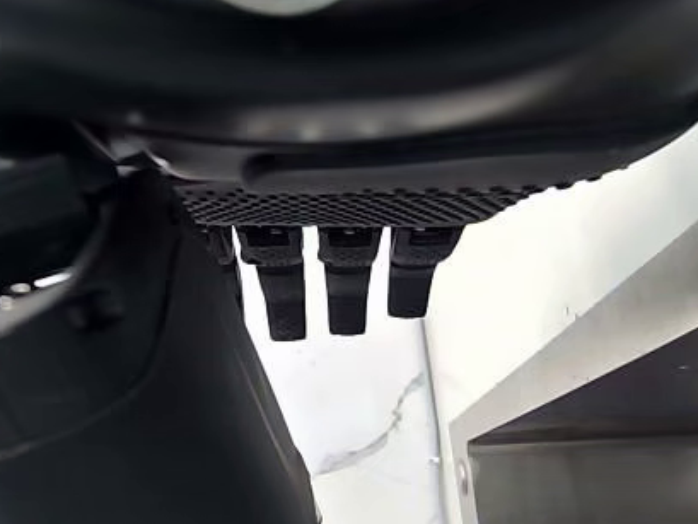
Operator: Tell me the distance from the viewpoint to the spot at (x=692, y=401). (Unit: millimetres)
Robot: 163
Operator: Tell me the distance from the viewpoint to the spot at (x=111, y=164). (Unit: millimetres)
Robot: 55
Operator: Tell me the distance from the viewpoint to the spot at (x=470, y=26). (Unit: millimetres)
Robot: 51
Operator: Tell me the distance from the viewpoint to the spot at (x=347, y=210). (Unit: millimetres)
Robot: 96
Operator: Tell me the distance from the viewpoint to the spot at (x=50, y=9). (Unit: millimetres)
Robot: 44
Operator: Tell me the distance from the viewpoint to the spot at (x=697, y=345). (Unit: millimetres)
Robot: 112
